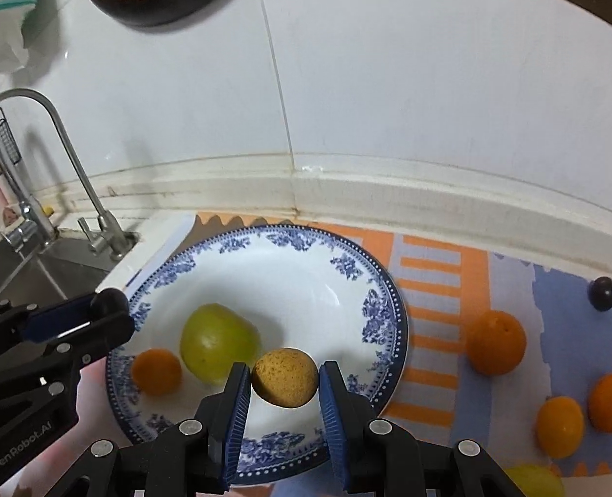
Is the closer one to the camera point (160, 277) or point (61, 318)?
point (61, 318)

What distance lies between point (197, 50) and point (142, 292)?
0.240 metres

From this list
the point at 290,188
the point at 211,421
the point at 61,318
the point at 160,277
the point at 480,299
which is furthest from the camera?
the point at 290,188

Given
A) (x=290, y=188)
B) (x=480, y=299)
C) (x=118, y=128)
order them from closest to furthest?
(x=480, y=299)
(x=290, y=188)
(x=118, y=128)

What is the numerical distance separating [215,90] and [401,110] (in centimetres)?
17.8

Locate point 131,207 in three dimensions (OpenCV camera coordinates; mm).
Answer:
(-260, -69, 397)

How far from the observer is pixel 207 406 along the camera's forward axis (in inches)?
3.24

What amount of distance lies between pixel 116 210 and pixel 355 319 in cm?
41.1

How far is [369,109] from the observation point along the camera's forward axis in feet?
0.779

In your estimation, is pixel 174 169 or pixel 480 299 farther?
pixel 174 169

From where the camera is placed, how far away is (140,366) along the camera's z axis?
0.155m

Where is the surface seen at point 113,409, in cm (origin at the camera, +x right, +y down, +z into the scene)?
(-12.3, 10.0, 14.3)

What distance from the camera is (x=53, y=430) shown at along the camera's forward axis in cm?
6.0

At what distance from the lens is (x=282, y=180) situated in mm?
297

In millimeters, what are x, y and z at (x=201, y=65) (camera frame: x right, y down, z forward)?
(-98, -188, 248)

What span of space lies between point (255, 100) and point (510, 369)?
0.975ft

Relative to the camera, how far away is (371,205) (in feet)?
0.924

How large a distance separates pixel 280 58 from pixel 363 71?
0.072m

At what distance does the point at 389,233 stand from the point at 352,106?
0.116 m

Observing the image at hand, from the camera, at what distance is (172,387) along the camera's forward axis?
0.520 feet

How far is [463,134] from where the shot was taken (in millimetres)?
220

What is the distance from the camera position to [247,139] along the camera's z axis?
0.968 ft

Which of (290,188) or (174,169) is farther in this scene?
(174,169)
